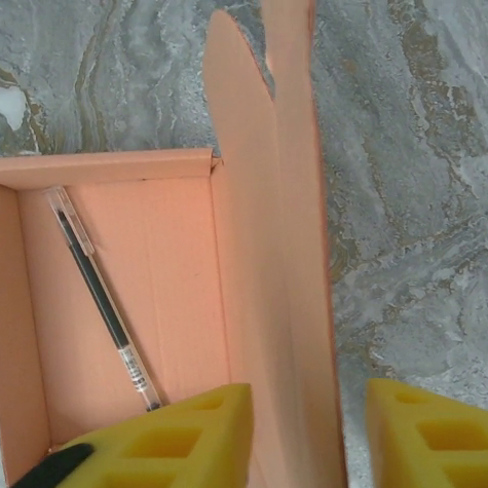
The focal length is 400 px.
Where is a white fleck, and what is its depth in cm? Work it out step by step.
Location: (7, 102)
Edges: (0, 112), (19, 89)
Size in the image = √((19 - 0)² + (112 - 89)²) = 30 px
Physical size ≈ 1.5 cm
Depth = focal length · physical size / size in the image = 400 · 1.5 / 30 = 20.0 cm
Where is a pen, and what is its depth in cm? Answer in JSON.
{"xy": [82, 251], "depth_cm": 21.5}
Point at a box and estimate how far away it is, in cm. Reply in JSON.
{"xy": [213, 252], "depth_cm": 23.3}
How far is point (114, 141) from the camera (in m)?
0.218
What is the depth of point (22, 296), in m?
0.201
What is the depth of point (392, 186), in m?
0.262
